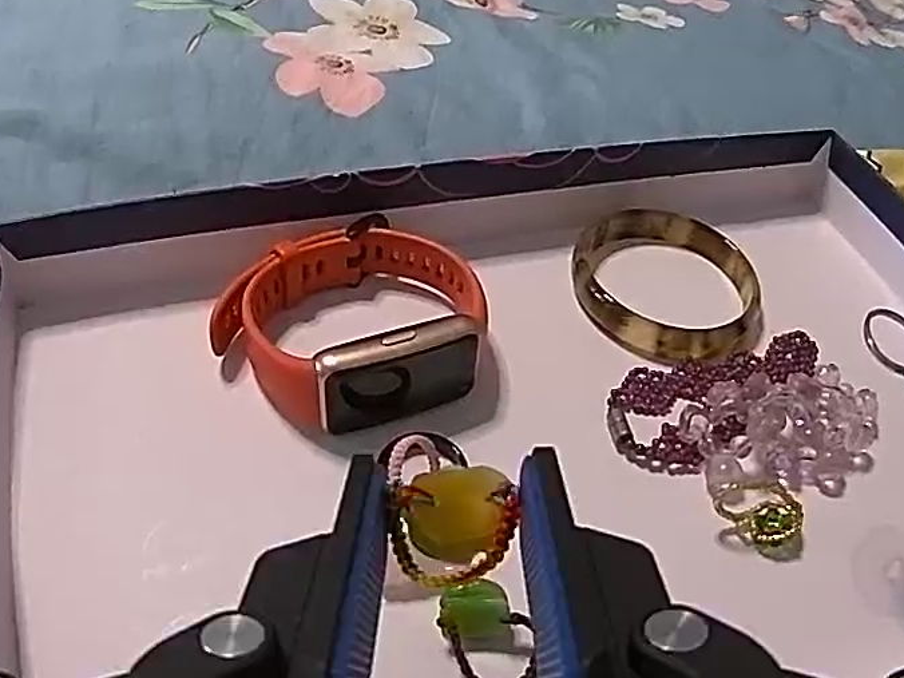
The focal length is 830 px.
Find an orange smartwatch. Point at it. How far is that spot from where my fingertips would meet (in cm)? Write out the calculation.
Where the fingertips would meet: pixel (447, 482), depth ~ 13.1 cm
Orange smartwatch: pixel (399, 373), depth ~ 19.8 cm
Forward = object depth - fingertip depth = 19.8 - 13.1 = 6.7 cm
Right of the fingertips ~ -1.2 cm
Down from the fingertips ~ -0.9 cm
Total distance = sqrt(forward**2 + right**2 + down**2) = sqrt(6.7**2 + (-1.2)**2 + (-0.9)**2) = 6.9 cm
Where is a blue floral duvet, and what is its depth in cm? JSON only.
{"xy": [117, 18], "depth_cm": 45.8}
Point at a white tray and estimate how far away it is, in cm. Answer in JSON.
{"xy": [131, 470], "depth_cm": 18.8}
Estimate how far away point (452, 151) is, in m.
0.438
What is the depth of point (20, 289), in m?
0.215
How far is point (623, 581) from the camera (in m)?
0.091
